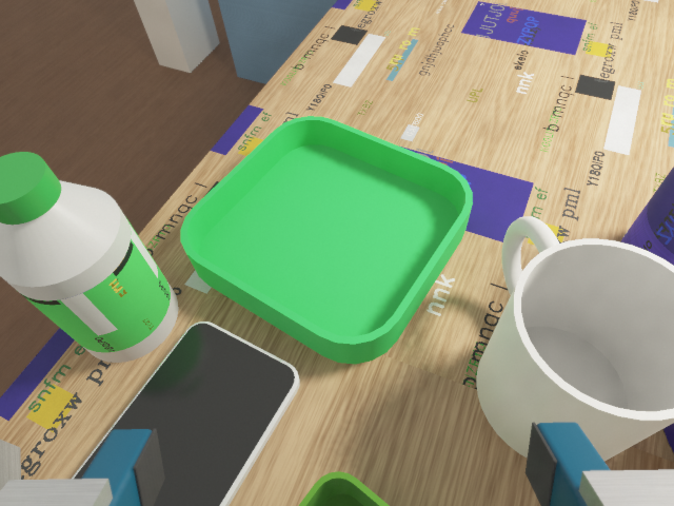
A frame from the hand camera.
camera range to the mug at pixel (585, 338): 10.7 inches
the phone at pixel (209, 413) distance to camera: 10.1 inches
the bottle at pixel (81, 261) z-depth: 8.6 inches
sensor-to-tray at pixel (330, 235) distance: 12.8 inches
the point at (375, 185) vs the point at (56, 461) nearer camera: The point at (56, 461)
